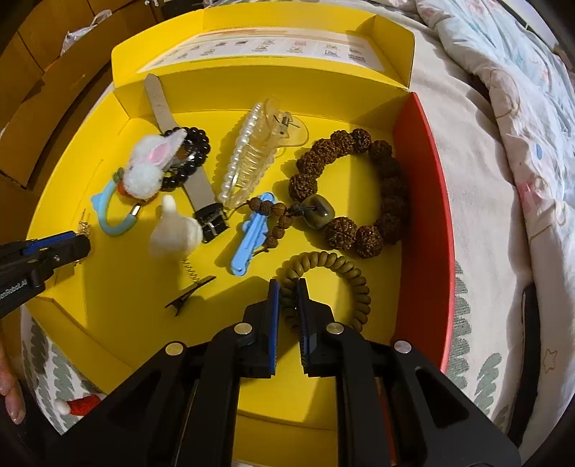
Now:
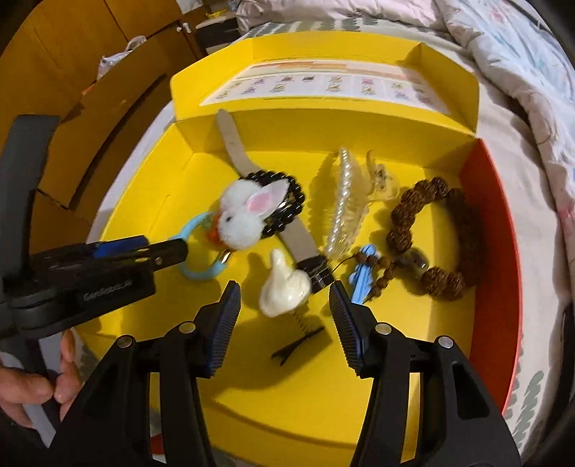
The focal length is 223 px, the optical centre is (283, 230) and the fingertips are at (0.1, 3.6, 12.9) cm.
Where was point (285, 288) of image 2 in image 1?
[168, 231]
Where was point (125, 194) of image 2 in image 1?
[60, 161]
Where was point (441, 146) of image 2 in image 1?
[368, 101]
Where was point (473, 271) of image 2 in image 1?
[394, 227]
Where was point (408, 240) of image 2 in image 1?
[309, 187]
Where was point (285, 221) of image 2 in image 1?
[188, 171]
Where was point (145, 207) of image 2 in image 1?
[80, 172]
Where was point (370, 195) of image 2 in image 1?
[268, 141]
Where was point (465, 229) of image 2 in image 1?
[388, 181]
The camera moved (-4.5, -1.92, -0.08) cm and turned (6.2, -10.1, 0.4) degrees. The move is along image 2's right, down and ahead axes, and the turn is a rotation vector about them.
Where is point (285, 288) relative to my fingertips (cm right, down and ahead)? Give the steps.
Same point in image 1: (168, 231)
Lens distortion: too large to triangulate
Estimated depth ≈ 12.5 cm
Right of the camera = (x - centre x) · depth / focal length = (285 - 283) · 12.5 / 223 = 0.1 cm
Down from the camera = (y - centre y) · depth / focal length = (288 - 230) · 12.5 / 223 = 3.3 cm
From the fingertips = (right, down, depth) - fingertips = (0.1, 3.3, 12.5) - (0.1, 3.6, 12.9) = (0.0, -0.3, -0.4) cm
Between the fingers? yes
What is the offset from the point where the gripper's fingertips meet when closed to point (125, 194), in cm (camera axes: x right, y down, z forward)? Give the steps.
Same point in image 1: (60, 161)
Lens distortion: too large to triangulate
Estimated depth ≈ 17.9 cm
Right of the camera ≈ -15.8 cm
Down from the camera ≈ -3.6 cm
From the fingertips = (right, down, depth) - fingertips = (-15.8, -3.6, 17.9) - (0.1, 3.6, 12.9) = (-15.9, -7.2, 5.0) cm
Between the fingers? no
